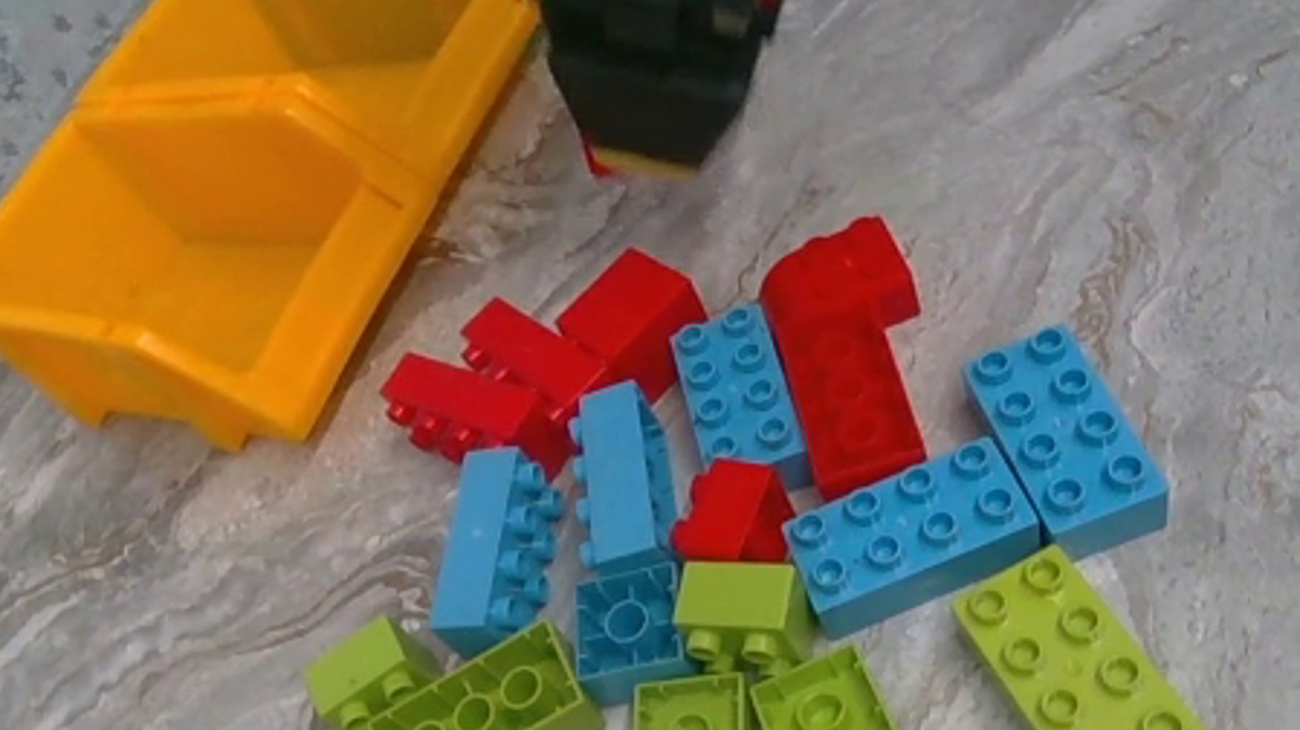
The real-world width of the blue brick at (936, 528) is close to 3.5 centimetres.
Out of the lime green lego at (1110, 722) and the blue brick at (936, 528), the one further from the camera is the blue brick.
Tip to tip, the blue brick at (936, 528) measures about 6.2 centimetres.
